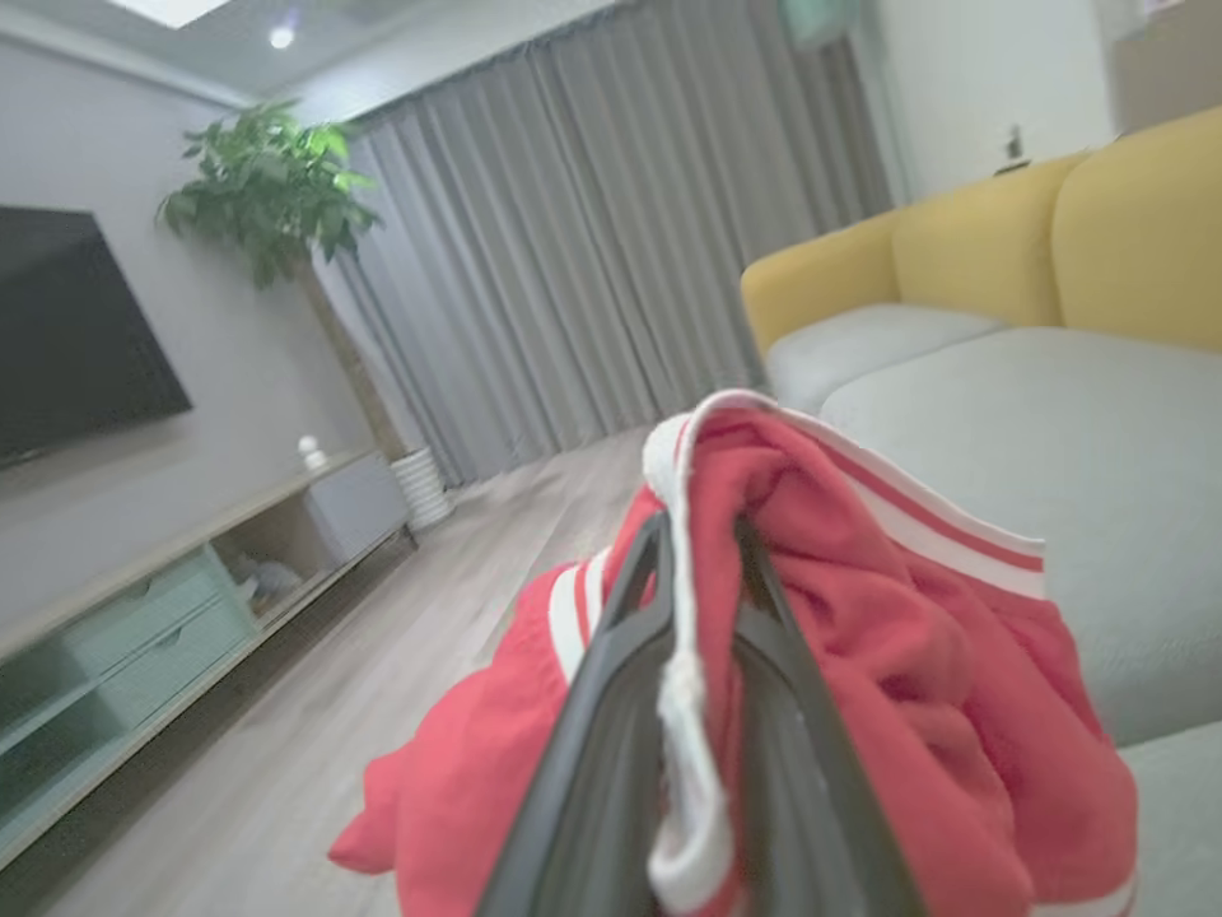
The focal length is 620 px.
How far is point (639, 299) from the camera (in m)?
3.605
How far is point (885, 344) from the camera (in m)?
1.697
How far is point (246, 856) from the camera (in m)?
1.173
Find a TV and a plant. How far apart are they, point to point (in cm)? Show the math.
TV: pixel (9, 331), depth ~ 169.1 cm
Plant: pixel (264, 180), depth ~ 250.4 cm
Offset across the image ~ 84.7 cm
Depth offset = 250.4 - 169.1 = 81.3 cm
Distance = sqrt(offset across the image**2 + depth offset**2) = sqrt(84.7**2 + 81.3**2) = 117.4 cm
